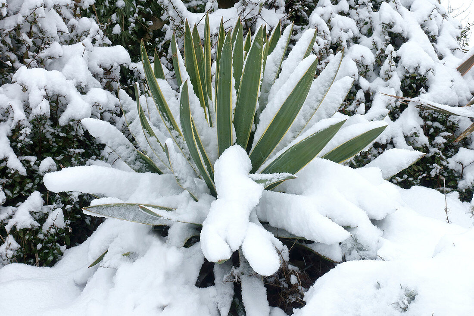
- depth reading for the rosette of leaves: 114.7 centimetres
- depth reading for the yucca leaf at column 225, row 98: 111.8 centimetres
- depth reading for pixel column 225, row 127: 115.7 centimetres
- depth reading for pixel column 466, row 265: 84.7 centimetres
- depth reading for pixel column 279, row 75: 130.1 centimetres
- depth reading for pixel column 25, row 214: 143.1 centimetres
